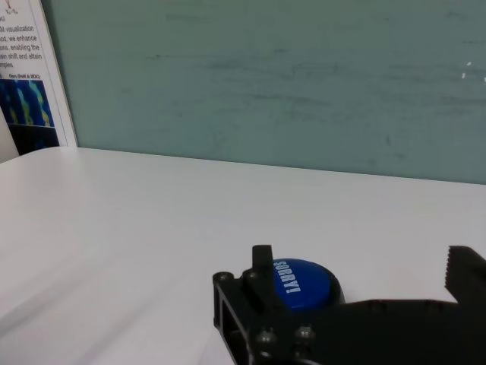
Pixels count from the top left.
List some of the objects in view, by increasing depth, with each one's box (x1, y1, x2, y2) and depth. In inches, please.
1. blue button: [273, 259, 331, 310], 12.8 in
2. white poster board: [0, 0, 76, 148], 32.8 in

